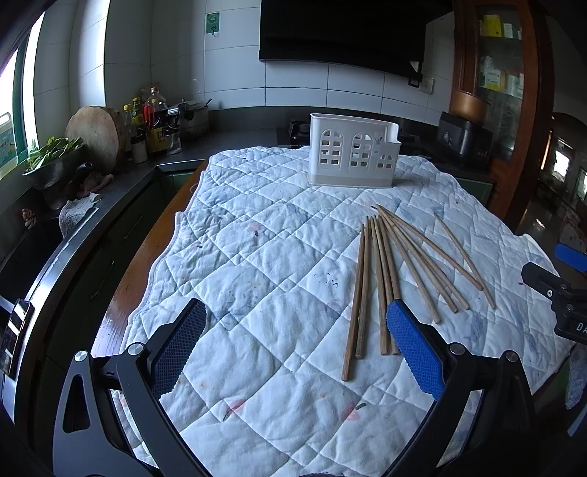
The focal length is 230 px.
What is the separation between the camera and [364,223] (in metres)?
0.355

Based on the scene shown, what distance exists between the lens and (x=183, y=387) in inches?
5.80

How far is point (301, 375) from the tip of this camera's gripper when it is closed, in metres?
0.091

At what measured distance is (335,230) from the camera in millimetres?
332

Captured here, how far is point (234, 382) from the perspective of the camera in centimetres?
15.9

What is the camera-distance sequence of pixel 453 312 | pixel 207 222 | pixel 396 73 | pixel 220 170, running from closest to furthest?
pixel 453 312
pixel 207 222
pixel 220 170
pixel 396 73

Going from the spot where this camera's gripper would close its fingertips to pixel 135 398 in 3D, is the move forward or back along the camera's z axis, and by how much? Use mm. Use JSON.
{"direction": "back", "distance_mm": 92}

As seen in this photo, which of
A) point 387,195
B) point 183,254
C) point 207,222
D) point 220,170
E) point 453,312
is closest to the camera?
point 453,312

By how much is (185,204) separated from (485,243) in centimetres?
59.3

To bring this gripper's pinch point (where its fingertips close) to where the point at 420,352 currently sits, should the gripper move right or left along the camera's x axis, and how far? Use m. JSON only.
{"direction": "right", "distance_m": 0.048}

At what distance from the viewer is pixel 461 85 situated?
887 mm

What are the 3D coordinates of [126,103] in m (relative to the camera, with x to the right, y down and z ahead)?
(-0.778, -0.614, 0.679)

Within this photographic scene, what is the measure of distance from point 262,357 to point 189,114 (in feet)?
3.283

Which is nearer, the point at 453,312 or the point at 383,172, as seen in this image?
the point at 453,312

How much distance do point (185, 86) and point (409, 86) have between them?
1.278 metres

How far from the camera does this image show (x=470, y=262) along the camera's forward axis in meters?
0.275

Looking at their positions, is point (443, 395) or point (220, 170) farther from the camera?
point (220, 170)

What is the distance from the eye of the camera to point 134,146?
658 millimetres

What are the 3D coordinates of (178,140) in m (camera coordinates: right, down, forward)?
(-0.464, -0.384, 0.751)

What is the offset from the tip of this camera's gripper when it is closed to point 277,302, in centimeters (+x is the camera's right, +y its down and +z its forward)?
(-1.9, 3.3, 10.0)

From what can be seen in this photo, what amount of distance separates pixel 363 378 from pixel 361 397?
1.9 cm

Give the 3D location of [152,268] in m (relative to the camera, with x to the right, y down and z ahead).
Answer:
(-0.190, 0.041, 0.253)

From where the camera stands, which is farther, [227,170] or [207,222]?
[227,170]

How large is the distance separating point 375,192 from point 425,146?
2.908 feet

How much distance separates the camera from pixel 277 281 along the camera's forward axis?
25.5 centimetres

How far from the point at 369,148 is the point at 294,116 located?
0.826 m

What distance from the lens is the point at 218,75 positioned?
91.1 cm
